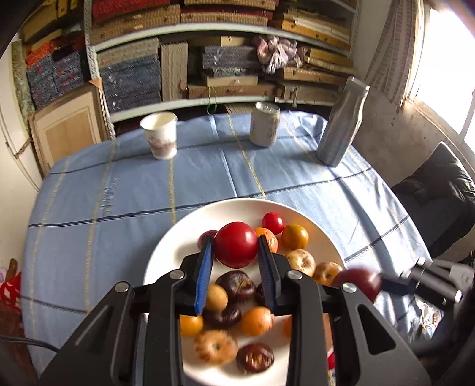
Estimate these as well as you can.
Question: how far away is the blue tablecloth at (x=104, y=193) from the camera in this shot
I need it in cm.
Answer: It's 29.2cm away.

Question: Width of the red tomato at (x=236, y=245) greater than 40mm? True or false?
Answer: false

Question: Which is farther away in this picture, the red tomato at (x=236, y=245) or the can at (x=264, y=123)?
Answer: The more distant is the can.

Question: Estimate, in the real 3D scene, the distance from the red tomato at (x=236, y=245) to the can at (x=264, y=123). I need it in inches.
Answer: I get 12.5in.

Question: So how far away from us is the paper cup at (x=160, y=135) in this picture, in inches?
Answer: It's roughly 12.3in from the lens.

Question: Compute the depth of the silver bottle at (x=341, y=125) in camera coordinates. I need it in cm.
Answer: Somewhere near 31.5cm.

